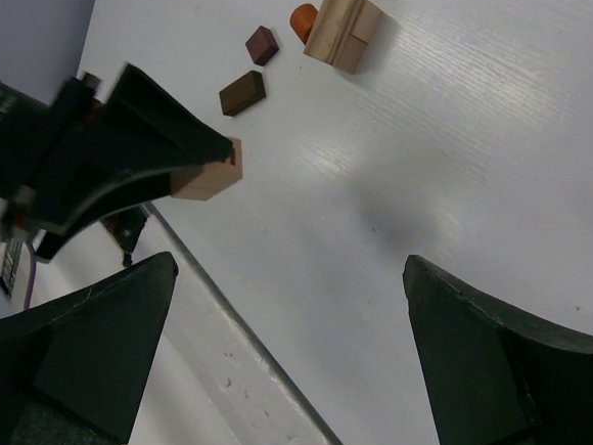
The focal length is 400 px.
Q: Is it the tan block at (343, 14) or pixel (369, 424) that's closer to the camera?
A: The tan block at (343, 14).
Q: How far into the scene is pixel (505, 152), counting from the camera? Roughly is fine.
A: 0.29 m.
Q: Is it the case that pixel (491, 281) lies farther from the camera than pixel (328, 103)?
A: Nope.
